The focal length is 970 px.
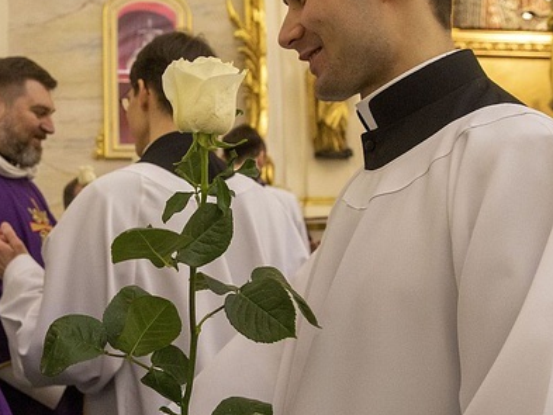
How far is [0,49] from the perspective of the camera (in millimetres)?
7422

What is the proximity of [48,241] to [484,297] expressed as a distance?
1.73 meters

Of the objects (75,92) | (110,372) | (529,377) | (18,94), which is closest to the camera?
(529,377)

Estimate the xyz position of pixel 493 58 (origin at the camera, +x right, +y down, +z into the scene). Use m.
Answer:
(1.95, -1.35, 9.11)

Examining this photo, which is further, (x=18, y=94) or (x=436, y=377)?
(x=18, y=94)

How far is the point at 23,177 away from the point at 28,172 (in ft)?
0.20

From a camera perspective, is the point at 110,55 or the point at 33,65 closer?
the point at 33,65

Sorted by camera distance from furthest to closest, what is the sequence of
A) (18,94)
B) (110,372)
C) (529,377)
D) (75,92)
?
(75,92)
(18,94)
(110,372)
(529,377)

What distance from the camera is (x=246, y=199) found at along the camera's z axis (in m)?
3.00

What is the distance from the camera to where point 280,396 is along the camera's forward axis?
68.6 inches

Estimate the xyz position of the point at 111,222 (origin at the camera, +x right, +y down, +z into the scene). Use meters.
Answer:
(-0.47, 0.04, 2.76)

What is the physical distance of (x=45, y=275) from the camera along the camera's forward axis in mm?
2761

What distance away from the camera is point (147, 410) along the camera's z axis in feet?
8.99

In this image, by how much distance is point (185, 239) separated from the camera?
129cm

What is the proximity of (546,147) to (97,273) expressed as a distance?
1.60 m

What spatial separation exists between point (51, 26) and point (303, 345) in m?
6.88

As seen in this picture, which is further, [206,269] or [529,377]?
[206,269]

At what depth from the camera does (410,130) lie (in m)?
1.70

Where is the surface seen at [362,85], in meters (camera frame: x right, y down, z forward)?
(0.15, -0.22, 1.75)

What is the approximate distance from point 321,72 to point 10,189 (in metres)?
2.49

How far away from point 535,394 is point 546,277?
0.51 ft

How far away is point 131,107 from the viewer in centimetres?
305

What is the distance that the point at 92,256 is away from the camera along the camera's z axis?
2757mm
